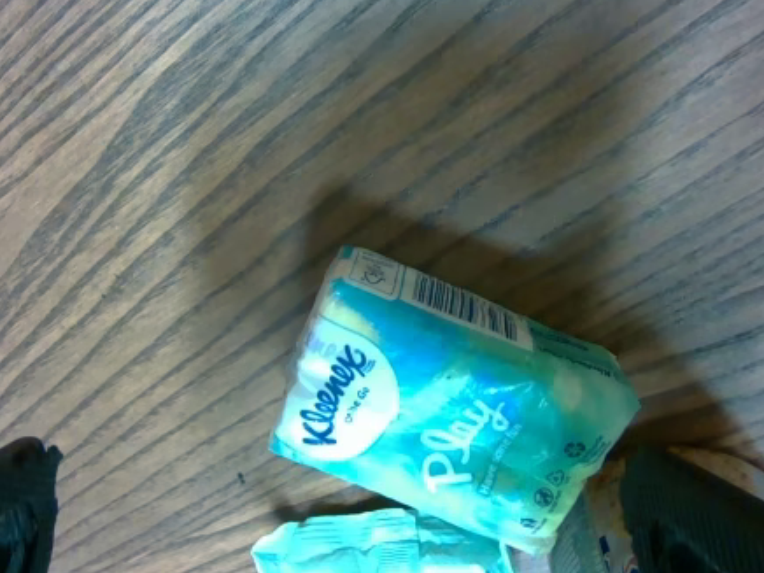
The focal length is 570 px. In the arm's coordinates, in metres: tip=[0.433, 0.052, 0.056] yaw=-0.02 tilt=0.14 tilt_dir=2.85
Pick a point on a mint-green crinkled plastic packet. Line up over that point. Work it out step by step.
Mint-green crinkled plastic packet: pixel (456, 407)
Going straight down, the gripper lands at: (373, 361)
Offset right in the image ≈ 0.019 m
Offset up in the image ≈ -0.011 m
Image right, in the arm's axes = (cos(yaw), sin(yaw)) = (cos(-0.02), sin(-0.02)) = (1.000, -0.020)
Image up, in the arm's axes = (-sin(yaw), cos(yaw)) = (0.020, 1.000)
Move = offset right · image right + offset up · image up = 0.019 · (1.000, -0.020) + (-0.011) · (0.020, 1.000) = (0.019, -0.011) m
New position = tip + move = (0.433, 0.052) + (0.019, -0.011) = (0.452, 0.041) m
Length of the move = √(0.019² + (-0.011)²) = 0.022 m
Lined up before the move (within 0.02 m)? 0.022 ≥ 0.02, so no
